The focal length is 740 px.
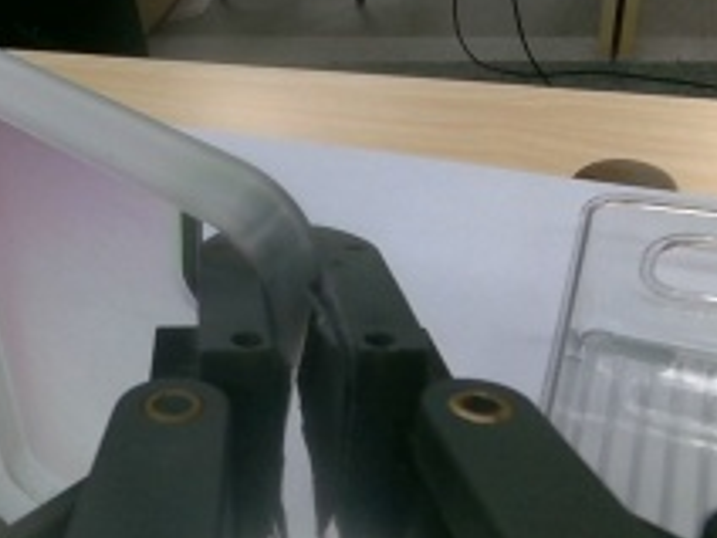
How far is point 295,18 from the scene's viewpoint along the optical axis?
192.7cm

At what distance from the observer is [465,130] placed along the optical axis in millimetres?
456

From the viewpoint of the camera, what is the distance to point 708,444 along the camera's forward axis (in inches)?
11.28

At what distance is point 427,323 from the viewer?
33.7 centimetres

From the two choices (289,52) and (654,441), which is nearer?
(654,441)

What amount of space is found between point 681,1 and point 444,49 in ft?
1.62

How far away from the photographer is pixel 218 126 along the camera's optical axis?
0.50 metres

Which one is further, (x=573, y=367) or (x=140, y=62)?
(x=140, y=62)

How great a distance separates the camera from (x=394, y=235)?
375 mm

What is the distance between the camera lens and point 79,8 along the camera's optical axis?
126.4 cm

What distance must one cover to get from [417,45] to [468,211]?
1.47 m

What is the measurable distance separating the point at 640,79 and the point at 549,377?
4.577ft

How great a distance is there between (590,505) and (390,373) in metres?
0.02

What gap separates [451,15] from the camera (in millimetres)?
1817

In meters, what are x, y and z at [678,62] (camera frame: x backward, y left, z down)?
(-1.579, -0.618, -0.410)

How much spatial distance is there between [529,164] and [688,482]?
19.9 cm

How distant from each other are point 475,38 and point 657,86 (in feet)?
1.31

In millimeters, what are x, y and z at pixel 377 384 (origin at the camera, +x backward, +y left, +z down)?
(-79, -2, 12)

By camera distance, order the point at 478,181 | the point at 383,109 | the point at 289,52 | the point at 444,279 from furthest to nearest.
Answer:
the point at 289,52, the point at 383,109, the point at 478,181, the point at 444,279

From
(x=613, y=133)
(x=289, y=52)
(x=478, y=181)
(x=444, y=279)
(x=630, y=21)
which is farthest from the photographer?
(x=289, y=52)

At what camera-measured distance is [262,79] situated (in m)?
0.53

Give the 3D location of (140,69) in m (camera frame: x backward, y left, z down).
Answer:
(-0.562, 0.173, -0.160)

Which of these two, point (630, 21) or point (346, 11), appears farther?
point (346, 11)
